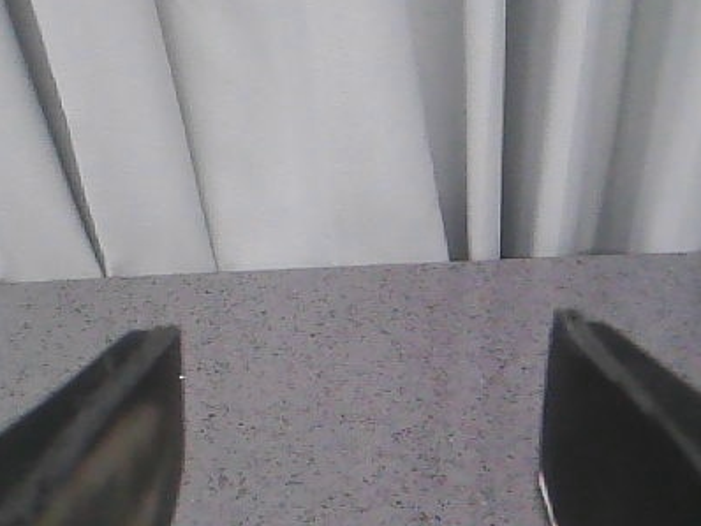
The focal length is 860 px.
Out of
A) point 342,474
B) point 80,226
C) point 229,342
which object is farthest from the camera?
point 80,226

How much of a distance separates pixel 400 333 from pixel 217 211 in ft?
0.576

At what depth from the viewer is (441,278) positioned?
690mm

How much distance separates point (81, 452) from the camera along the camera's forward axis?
84 millimetres

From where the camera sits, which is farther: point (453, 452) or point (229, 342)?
point (229, 342)

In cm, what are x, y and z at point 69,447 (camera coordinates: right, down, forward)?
(-2.6, 1.7, 8.5)

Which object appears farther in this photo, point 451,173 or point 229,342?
point 451,173

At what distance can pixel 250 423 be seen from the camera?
57.5 cm

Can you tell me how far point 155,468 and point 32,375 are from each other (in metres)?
0.552

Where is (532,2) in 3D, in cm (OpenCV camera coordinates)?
(13.4, -19.1, 61.8)

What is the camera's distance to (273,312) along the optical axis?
664mm

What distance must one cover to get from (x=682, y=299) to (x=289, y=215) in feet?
1.011

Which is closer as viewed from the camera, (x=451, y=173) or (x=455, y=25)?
(x=455, y=25)

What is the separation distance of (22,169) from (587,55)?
1.395ft

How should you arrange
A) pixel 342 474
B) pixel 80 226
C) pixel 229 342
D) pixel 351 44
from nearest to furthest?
pixel 342 474
pixel 351 44
pixel 229 342
pixel 80 226

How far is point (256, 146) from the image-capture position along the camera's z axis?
2.138 ft

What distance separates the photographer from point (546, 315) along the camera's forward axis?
2.132ft

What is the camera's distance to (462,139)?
663 millimetres

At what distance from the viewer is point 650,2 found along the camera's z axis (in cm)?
62.6

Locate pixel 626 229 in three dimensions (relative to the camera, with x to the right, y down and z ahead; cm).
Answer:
(23.4, -2.9, 73.3)

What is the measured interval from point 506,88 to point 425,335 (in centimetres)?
20.1

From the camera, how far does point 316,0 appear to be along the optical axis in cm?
57.7

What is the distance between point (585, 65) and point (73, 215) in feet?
1.330
